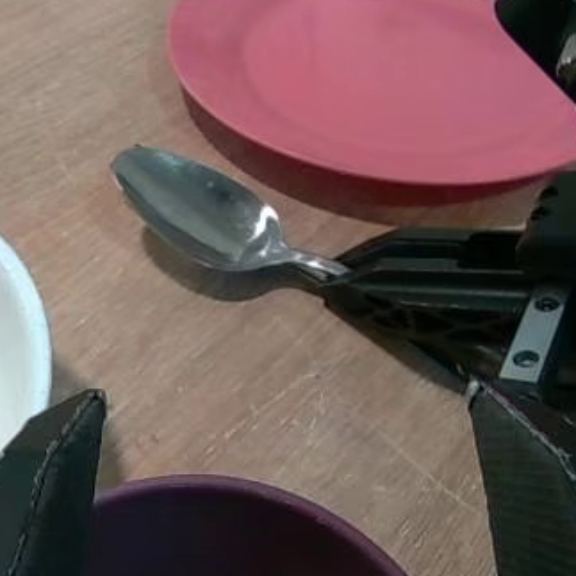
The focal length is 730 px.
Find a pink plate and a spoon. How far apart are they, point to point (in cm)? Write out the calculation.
Pink plate: at (348, 49), depth ≈ 34.3 cm
Spoon: at (202, 211), depth ≈ 26.2 cm
Difference in the image plane ≈ 11.1 cm
Depth difference = 34.3 - 26.2 = 8.1 cm
Straight-line distance = sqrt(difference in the image plane^2 + depth difference^2) = sqrt(11.1^2 + 8.1^2) = 13.7 cm
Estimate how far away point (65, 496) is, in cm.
8.5
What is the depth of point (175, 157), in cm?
27.2
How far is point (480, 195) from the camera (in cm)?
27.9
